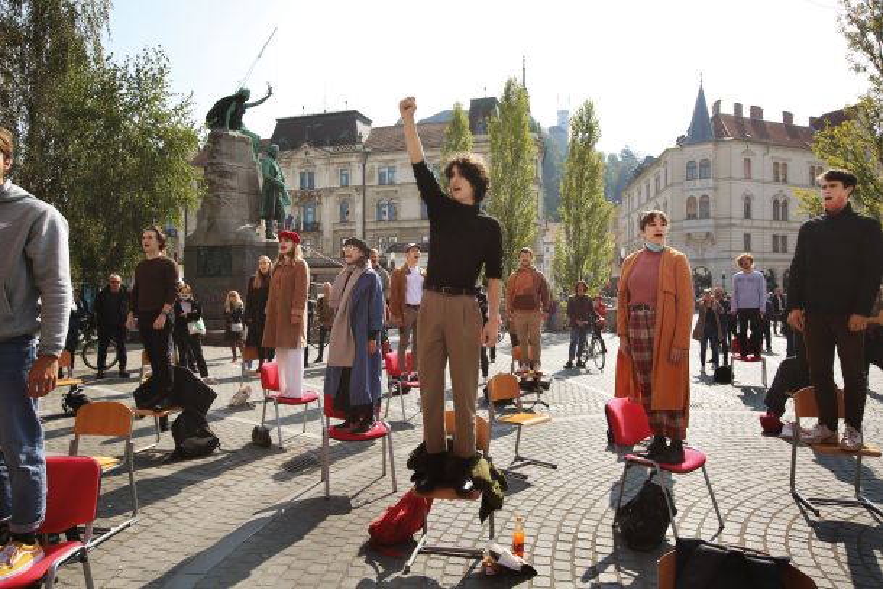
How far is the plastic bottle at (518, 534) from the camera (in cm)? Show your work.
Edges: (518, 516), (518, 556)
Real span ≈ 24.1 cm
Span in pixels = 556 - 516 = 40 px
Focal length ≈ 650 px
Distance from the camera = focal length · real span / span in pixels = 650 · 24.1 / 40 = 391.6 cm
